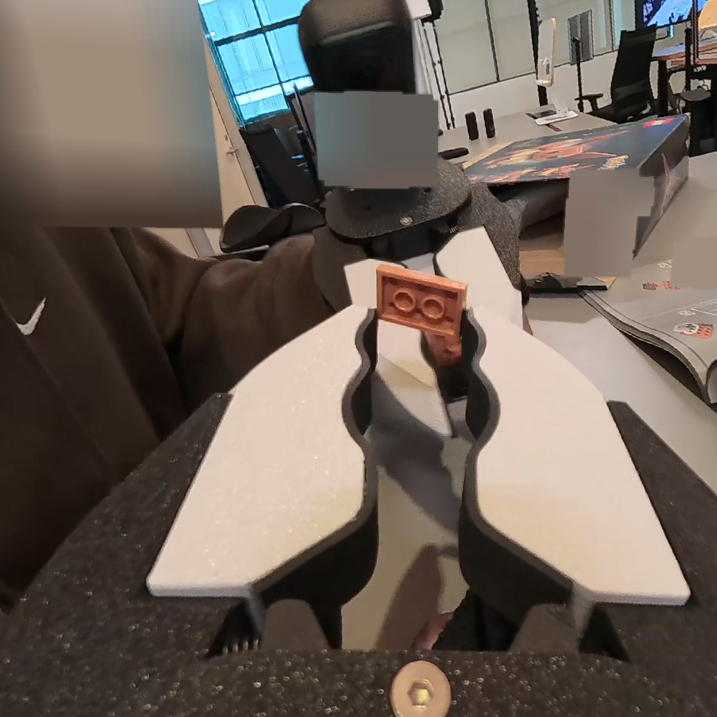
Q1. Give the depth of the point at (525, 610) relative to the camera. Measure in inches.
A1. It's 2.7 inches away.

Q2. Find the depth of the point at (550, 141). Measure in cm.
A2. Somewhere near 62.9 centimetres.

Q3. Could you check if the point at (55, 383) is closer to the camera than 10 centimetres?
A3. no

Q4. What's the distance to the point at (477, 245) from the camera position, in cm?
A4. Its depth is about 21.9 centimetres.

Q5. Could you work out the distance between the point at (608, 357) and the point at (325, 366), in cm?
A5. Best guess: 27.2 centimetres.

